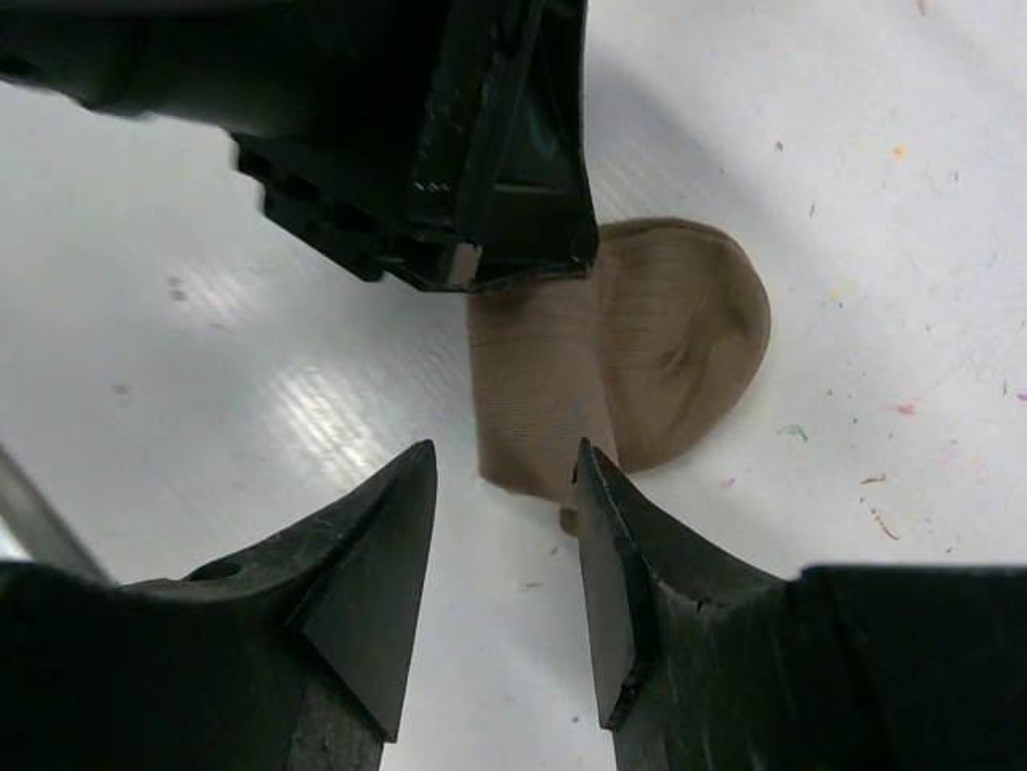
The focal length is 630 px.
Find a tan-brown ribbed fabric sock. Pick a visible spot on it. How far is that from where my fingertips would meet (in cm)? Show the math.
Where the fingertips would meet: pixel (503, 461), depth ≈ 14.9 cm
Tan-brown ribbed fabric sock: pixel (629, 357), depth ≈ 21.2 cm
Ahead = object depth - fingertip depth = 21.2 - 14.9 = 6.3 cm
Right of the fingertips ≈ 4.0 cm
Down from the fingertips ≈ -2.7 cm
Total distance = sqrt(ahead^2 + right^2 + down^2) = sqrt(6.3^2 + 4.0^2 + (-2.7)^2) = 7.9 cm
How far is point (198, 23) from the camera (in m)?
0.086
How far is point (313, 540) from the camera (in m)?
0.088
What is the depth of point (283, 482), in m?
0.222
